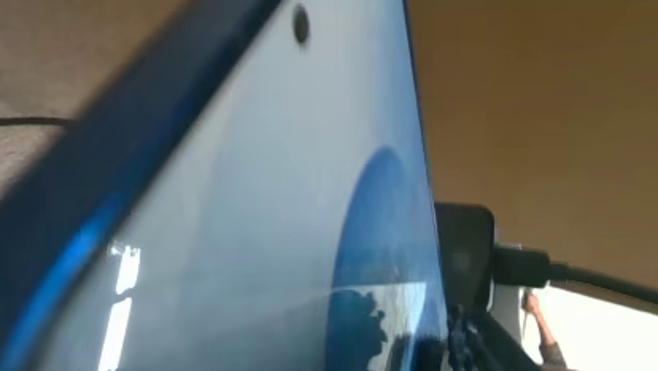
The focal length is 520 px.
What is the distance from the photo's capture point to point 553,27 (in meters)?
0.583

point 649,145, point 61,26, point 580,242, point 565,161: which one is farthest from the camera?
point 580,242

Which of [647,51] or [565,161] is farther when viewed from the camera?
[565,161]

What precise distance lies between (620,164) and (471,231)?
0.560m

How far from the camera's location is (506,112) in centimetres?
66.8

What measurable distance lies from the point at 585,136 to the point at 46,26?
60.5 cm

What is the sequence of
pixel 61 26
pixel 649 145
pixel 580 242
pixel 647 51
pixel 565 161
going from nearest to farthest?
pixel 61 26
pixel 647 51
pixel 649 145
pixel 565 161
pixel 580 242

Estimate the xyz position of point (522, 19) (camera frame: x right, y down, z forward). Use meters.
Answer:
(0.233, -0.200, 0.591)

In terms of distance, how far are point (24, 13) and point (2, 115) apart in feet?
0.201

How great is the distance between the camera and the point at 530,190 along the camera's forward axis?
726mm

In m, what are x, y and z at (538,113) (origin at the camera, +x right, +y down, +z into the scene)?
(0.277, -0.094, 0.654)

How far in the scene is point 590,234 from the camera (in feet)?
2.405

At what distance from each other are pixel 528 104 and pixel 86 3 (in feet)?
1.702

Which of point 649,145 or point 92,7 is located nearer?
point 92,7

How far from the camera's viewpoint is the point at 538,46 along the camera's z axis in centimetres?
60.4

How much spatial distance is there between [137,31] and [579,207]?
0.615 m

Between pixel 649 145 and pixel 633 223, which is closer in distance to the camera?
pixel 649 145

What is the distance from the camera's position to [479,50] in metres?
0.633

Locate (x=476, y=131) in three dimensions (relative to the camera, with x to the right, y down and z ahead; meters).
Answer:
(0.206, -0.075, 0.702)

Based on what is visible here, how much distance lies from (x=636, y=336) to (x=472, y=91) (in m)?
2.471

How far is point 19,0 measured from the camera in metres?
0.312

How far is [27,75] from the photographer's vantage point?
325mm

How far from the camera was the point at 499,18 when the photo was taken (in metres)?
0.599
